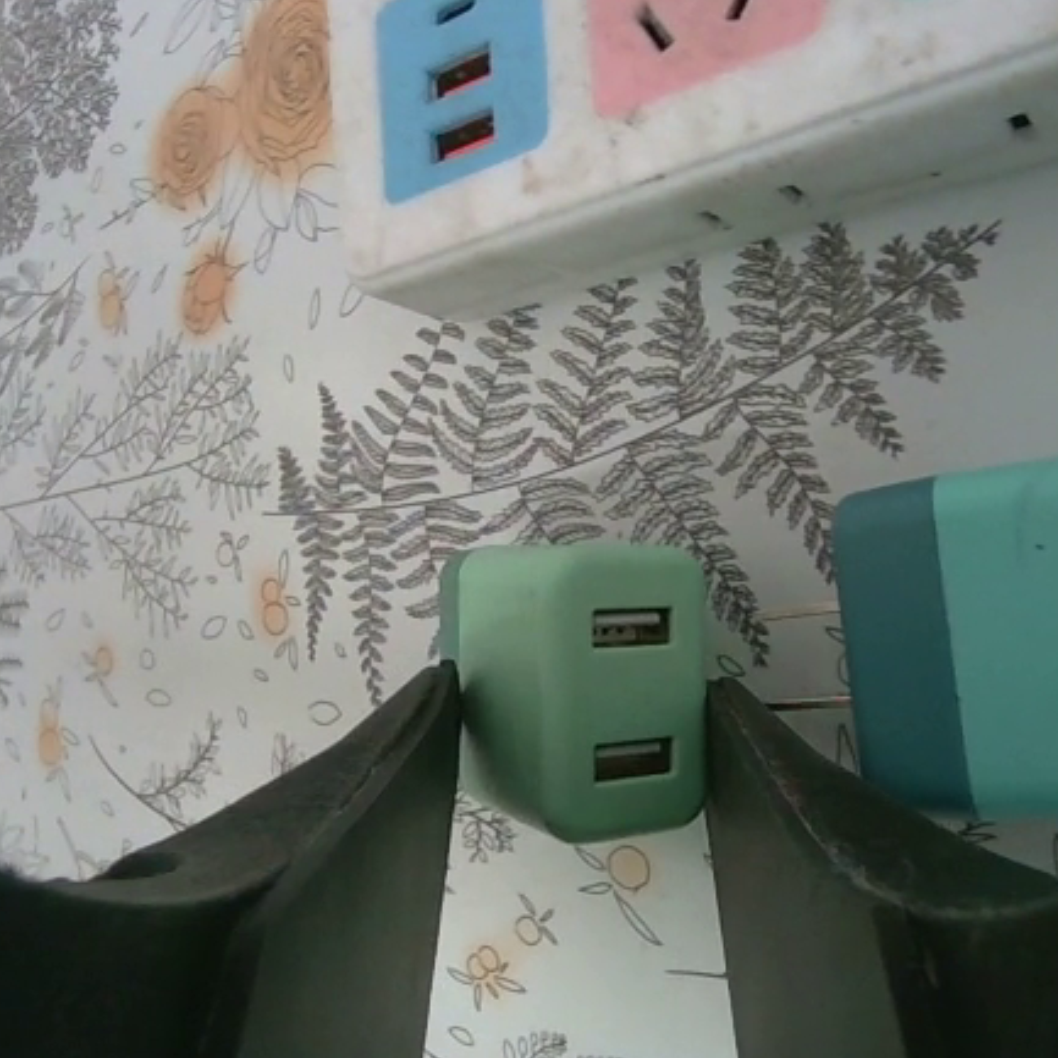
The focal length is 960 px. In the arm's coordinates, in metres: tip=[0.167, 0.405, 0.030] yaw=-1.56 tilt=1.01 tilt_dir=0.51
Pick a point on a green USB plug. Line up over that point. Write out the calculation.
Green USB plug: at (599, 726)
Where the gripper would land: (580, 698)
Offset right in the picture: about 0.016 m
Offset up in the picture: about 0.000 m
Picture right, in the arm's axes = (cos(yaw), sin(yaw)) = (cos(-1.56), sin(-1.56)) = (0.011, -1.000)
Picture up, in the arm's axes = (-sin(yaw), cos(yaw)) = (1.000, 0.011)
Move = offset right * picture right + offset up * picture up = 0.016 * (0.011, -1.000) + 0.000 * (1.000, 0.011) = (0.000, -0.016) m
Goal = tip + move = (0.167, 0.405) + (0.000, -0.016) = (0.167, 0.389) m
Length of the move = sqrt(0.000^2 + (-0.016)^2) = 0.016 m
Lined up to begin with (within 0.02 m)? 0.016 < 0.02, so yes
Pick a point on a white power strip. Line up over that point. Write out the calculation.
White power strip: at (783, 116)
Where the gripper would land: (580, 698)
Offset right in the picture: about 0.037 m
Offset up in the picture: about 0.077 m
Picture right, in the arm's axes = (cos(yaw), sin(yaw)) = (cos(-1.56), sin(-1.56)) = (0.011, -1.000)
Picture up, in the arm's axes = (-sin(yaw), cos(yaw)) = (1.000, 0.011)
Move = offset right * picture right + offset up * picture up = 0.037 * (0.011, -1.000) + 0.077 * (1.000, 0.011) = (0.077, -0.036) m
Goal = tip + move = (0.167, 0.405) + (0.077, -0.036) = (0.244, 0.369) m
Length of the move = sqrt(0.077^2 + (-0.036)^2) = 0.085 m
Lined up to begin with (within 0.02 m)? 0.085 >= 0.02, so no
